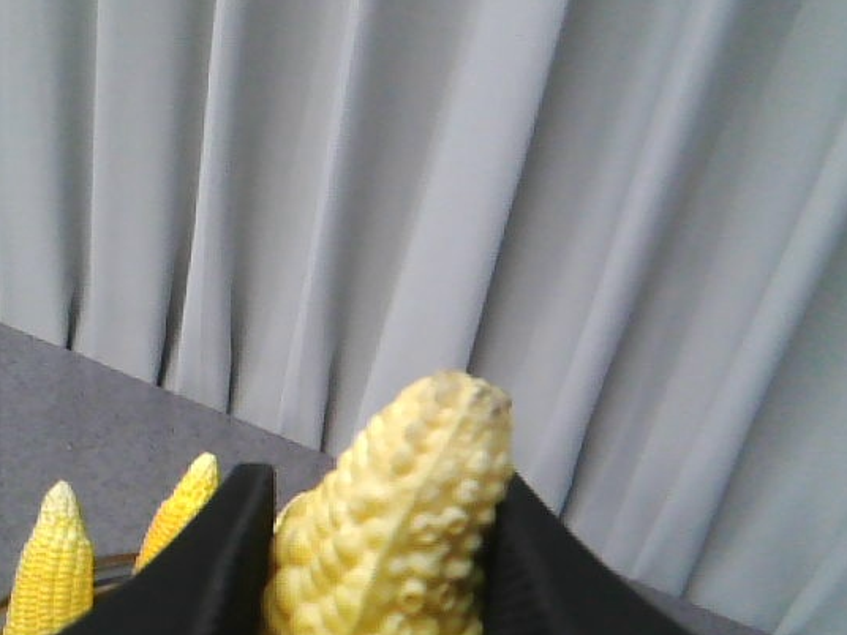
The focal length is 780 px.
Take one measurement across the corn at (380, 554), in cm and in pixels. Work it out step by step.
Physical span ≈ 2.6 cm
Opposite edges: (275, 539), (480, 569)
Span in the image = √((480 - 275)² + (569 - 539)²) = 207 px
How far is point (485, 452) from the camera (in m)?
0.099
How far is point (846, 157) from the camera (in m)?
0.545
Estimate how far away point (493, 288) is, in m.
0.713
